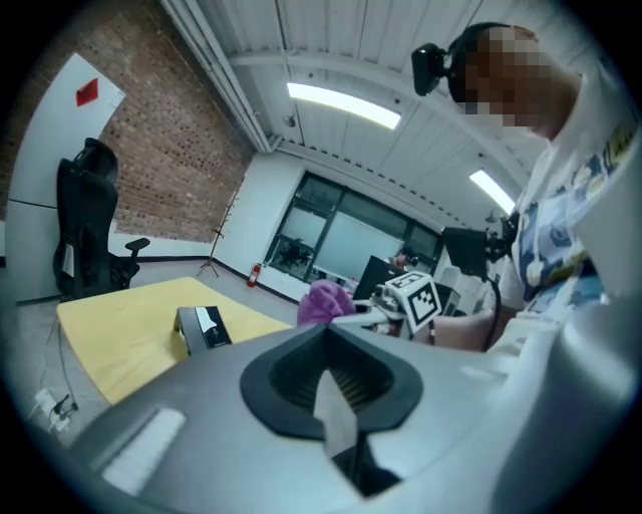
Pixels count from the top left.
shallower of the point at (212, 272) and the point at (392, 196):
point at (212, 272)
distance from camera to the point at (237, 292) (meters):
2.08
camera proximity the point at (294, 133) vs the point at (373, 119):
point at (373, 119)
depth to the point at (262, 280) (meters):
2.75
